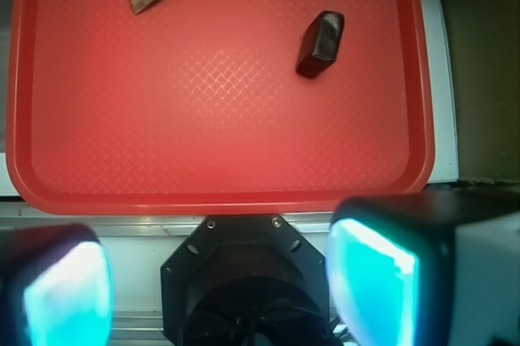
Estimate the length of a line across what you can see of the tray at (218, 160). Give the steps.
Real span ≈ 39.3 cm
Edges: (10, 65), (426, 65)
Apparent span = 426 - 10 = 416 px
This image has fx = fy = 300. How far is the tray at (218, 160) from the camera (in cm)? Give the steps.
Distance from the camera = focal length × real span / apparent span = 300 × 39.3 / 416 = 28.3 cm
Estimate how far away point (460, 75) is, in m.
0.281
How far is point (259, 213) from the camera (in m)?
0.261
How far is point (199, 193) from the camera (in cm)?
27.5
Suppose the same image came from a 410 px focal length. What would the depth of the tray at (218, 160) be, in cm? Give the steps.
Distance from the camera = focal length × real span / apparent span = 410 × 39.3 / 416 = 38.7 cm
